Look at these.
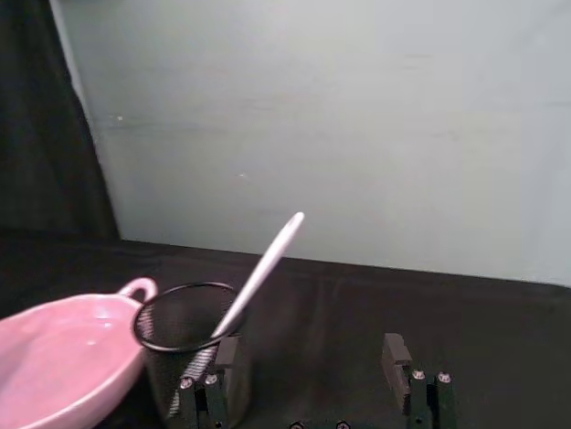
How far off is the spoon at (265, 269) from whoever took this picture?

~28.1 cm

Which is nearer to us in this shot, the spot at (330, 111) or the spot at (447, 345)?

the spot at (447, 345)

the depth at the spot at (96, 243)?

~64.0 cm

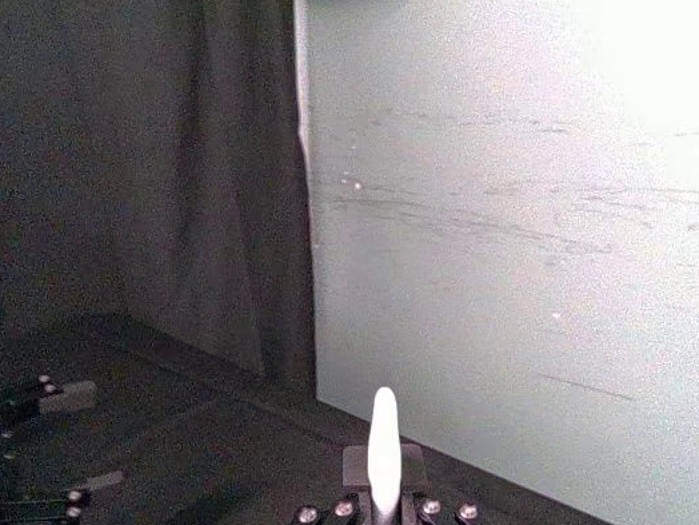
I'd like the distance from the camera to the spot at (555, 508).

~41.0 cm

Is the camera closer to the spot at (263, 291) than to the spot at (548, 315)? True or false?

false

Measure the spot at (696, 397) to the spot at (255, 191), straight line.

~66.1 cm

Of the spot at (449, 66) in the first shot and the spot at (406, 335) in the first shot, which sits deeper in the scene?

the spot at (449, 66) in the first shot

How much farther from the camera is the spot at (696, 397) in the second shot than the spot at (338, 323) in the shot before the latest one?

19.6 cm

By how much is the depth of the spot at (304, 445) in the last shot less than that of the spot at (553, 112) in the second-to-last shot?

15.0 cm

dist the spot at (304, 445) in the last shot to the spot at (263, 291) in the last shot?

~42.7 cm

